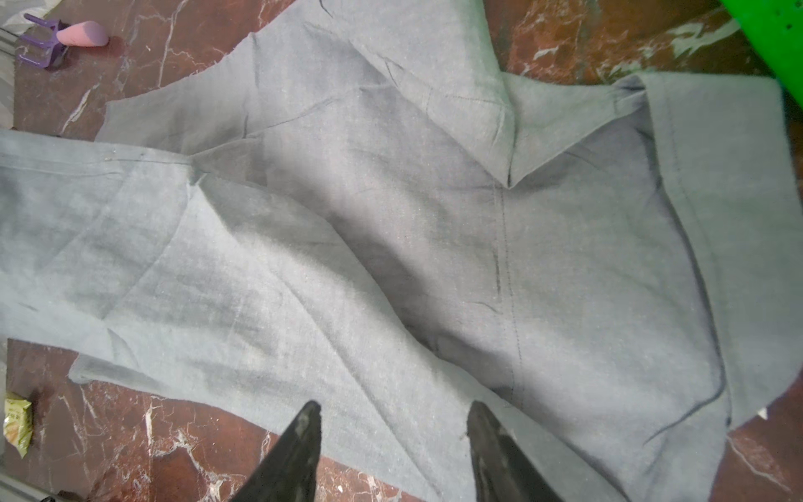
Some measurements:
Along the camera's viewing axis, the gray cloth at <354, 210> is 221 mm out.
